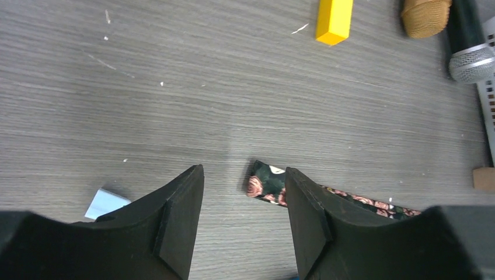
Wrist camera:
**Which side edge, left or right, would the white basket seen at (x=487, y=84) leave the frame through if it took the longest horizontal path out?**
left

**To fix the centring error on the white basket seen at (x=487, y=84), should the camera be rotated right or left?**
right

